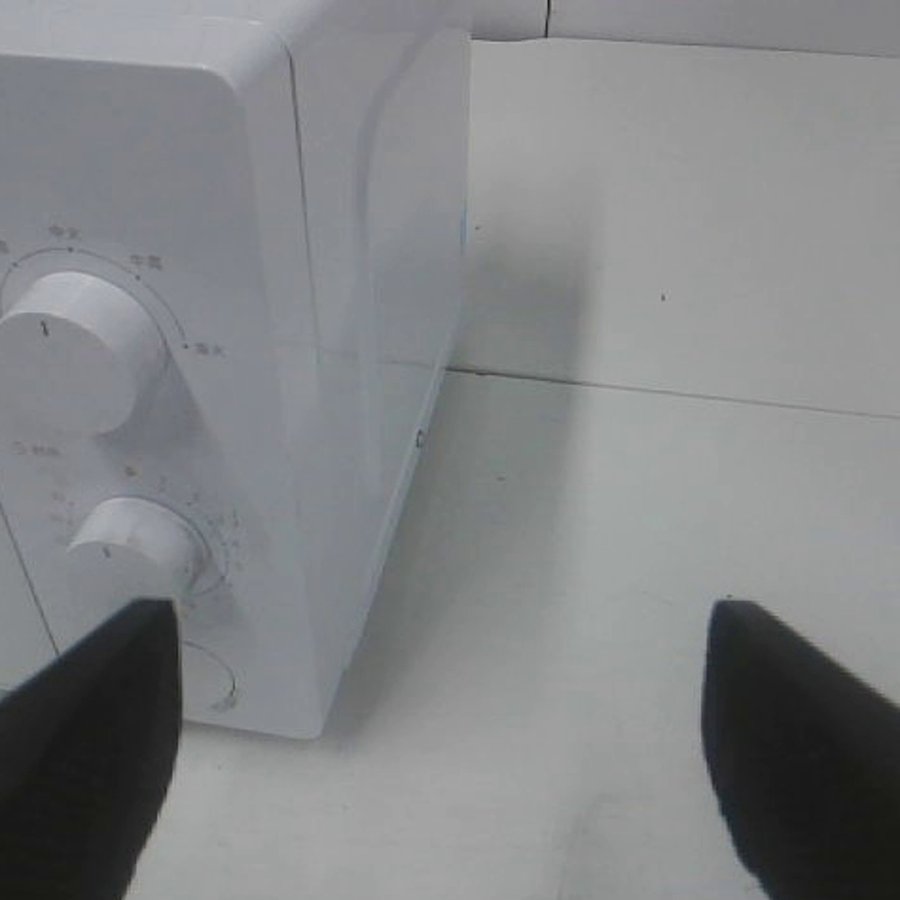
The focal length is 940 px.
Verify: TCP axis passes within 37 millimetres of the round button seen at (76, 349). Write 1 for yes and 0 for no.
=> 0
